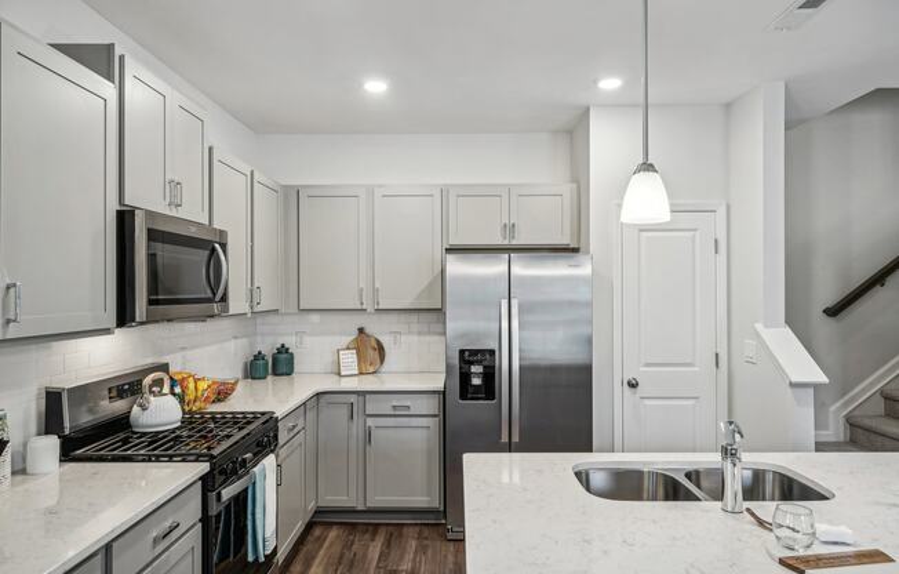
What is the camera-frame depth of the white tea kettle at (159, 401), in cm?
235.9
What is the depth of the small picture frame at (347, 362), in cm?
416.0
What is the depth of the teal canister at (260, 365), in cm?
402.0
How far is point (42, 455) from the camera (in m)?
1.89
